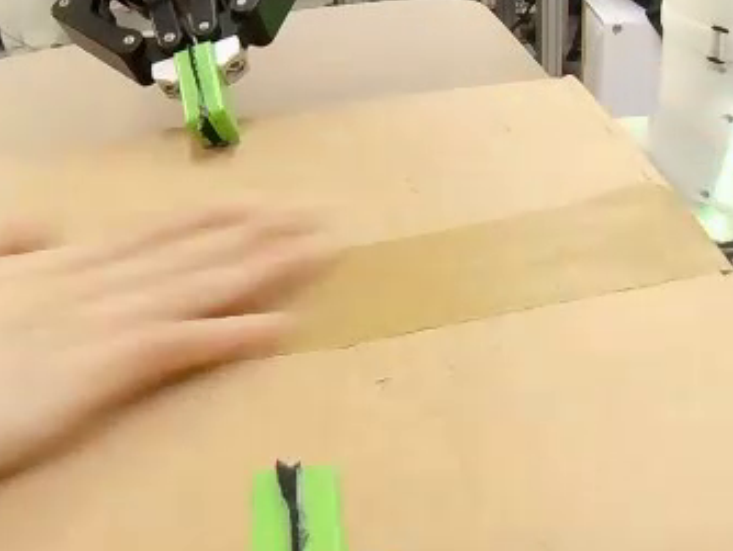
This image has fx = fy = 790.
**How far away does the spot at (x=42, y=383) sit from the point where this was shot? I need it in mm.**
The range from the camera to the spot at (x=42, y=383) is 188 millimetres.

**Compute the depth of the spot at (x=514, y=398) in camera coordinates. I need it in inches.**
Looking through the camera, the spot at (x=514, y=398) is about 7.4 inches away.

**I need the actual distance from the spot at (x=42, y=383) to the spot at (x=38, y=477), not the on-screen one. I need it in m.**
The straight-line distance between the spot at (x=42, y=383) and the spot at (x=38, y=477) is 0.025 metres.

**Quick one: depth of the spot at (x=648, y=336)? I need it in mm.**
Looking through the camera, the spot at (x=648, y=336) is about 203 millimetres away.

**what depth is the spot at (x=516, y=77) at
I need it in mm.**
The spot at (x=516, y=77) appears at a camera distance of 613 millimetres.

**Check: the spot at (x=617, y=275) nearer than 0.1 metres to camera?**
nope

